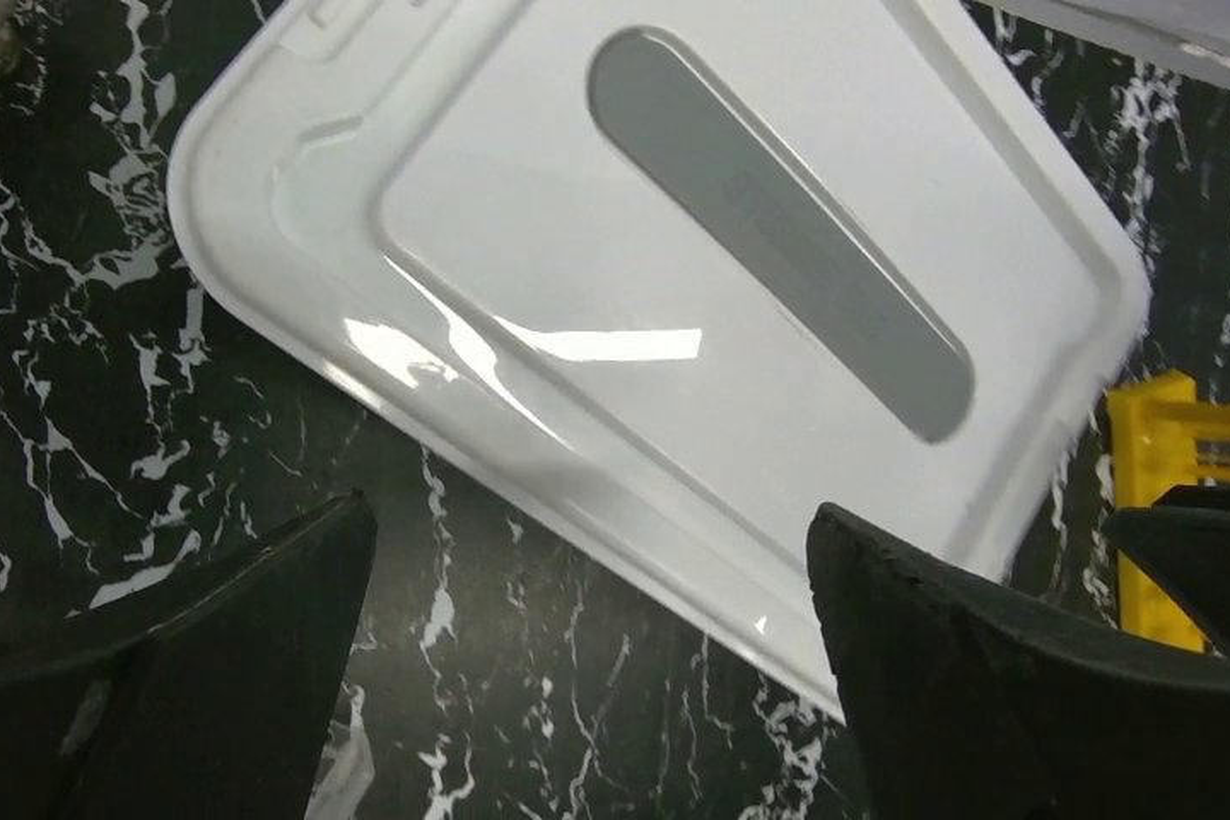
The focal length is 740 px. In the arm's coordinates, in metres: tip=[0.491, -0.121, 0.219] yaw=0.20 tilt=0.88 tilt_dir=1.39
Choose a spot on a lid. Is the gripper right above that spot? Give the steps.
Lid: pixel (692, 248)
Going straight down, the gripper lands at: (514, 472)
Gap right in the image ≈ 0.051 m
Gap up in the image ≈ 0.059 m
Image right, in the arm's axes = (cos(yaw), sin(yaw)) = (cos(0.20), sin(0.20)) = (0.980, 0.199)
Image up, in the arm's axes = (-sin(yaw), cos(yaw)) = (-0.199, 0.980)
Move = gap right × image right + gap up × image up = 0.051 × (0.980, 0.199) + 0.059 × (-0.199, 0.980) = (0.038, 0.068) m
New position = tip + move = (0.491, -0.121) + (0.038, 0.068) = (0.529, -0.053) m
Distance to move = √(0.038² + 0.068²) = 0.078 m
Lined up (within 0.02 m)? 0.078 ≥ 0.02, so no
